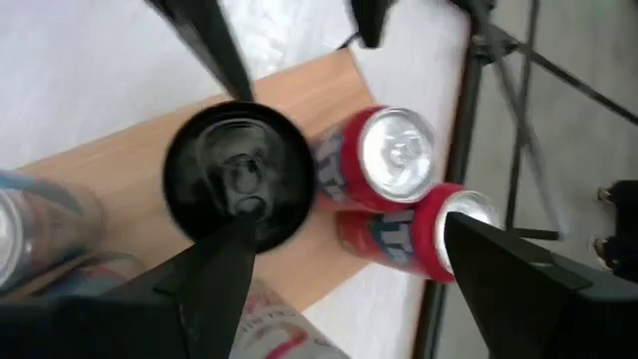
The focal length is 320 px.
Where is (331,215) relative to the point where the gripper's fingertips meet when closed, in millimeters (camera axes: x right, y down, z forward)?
(1, 14, 183)

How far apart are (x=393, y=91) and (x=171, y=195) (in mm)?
328

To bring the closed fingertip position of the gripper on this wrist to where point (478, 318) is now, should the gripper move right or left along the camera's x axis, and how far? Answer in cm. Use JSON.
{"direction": "right", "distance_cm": 3.4}

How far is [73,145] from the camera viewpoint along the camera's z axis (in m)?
0.257

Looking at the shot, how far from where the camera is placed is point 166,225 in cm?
24.1

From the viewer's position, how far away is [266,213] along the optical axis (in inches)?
4.64

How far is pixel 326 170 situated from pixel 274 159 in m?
0.083

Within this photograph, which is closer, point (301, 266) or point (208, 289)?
point (208, 289)

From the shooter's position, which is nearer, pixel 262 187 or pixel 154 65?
pixel 262 187

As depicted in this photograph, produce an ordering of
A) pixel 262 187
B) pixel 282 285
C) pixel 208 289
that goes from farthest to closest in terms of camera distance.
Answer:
pixel 282 285, pixel 262 187, pixel 208 289

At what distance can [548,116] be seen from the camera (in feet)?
6.082

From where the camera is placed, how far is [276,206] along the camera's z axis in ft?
0.391

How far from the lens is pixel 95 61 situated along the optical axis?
267mm

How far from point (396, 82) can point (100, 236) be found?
33.3 cm

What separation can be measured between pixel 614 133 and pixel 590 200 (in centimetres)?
56.6

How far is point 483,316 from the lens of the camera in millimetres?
88

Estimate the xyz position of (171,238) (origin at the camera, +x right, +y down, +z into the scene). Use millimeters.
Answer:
(-110, 44, 242)

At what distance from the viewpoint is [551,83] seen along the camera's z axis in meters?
1.898

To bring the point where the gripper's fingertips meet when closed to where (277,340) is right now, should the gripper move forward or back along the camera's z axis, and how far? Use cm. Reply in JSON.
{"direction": "forward", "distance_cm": 3.5}

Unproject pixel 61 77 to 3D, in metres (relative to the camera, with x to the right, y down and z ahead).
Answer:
(-0.206, -0.082, 0.257)

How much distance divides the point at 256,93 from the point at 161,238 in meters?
0.137

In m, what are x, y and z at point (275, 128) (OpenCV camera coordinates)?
(-0.016, -0.019, 0.120)

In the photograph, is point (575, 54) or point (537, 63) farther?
point (575, 54)

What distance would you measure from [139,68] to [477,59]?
403mm

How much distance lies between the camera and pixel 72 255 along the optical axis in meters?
0.173

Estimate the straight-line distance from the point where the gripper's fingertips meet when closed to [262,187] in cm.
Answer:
3.5

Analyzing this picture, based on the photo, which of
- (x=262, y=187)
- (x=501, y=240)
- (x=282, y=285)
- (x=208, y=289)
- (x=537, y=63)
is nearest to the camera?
(x=208, y=289)
